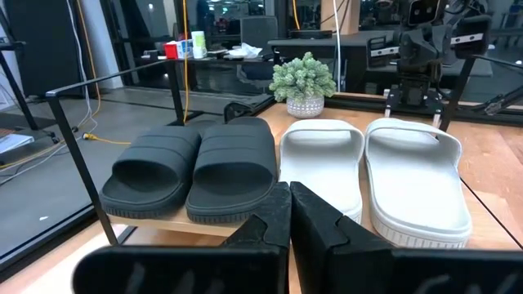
Which direction, right or left, is a sideways-moving arm going if it passes over the black slide at (145,188) before the light grey rubber slide at (420,216)? Answer: Right
Along the camera's left-right direction, which way would the light grey rubber slide at (420,216) have to move to get farther from the black slide at (145,188): left or right? Answer: Right
